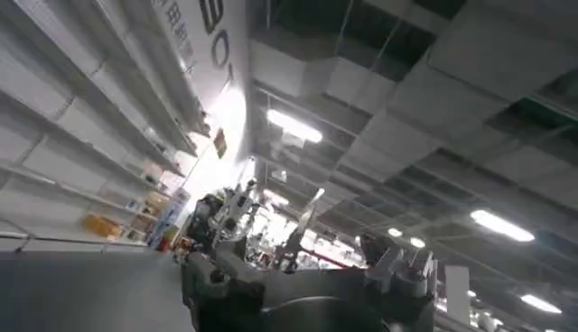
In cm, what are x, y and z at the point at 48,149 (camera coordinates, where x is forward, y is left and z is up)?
(207.4, 171.4, 15.8)

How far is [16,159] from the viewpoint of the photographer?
1.894 metres

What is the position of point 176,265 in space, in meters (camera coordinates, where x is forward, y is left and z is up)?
(3.965, 1.546, -1.248)

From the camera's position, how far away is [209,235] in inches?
214.55

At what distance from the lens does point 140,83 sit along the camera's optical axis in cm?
238.7

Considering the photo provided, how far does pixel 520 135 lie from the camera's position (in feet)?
13.541

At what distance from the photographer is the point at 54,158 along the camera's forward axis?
2.156 m

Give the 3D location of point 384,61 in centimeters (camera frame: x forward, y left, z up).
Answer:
(454.5, -139.8, 167.8)

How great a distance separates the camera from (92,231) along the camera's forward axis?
2932 millimetres

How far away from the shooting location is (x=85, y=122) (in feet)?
7.341

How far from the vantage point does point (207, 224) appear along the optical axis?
5.441 metres

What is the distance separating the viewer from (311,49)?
4.822 meters
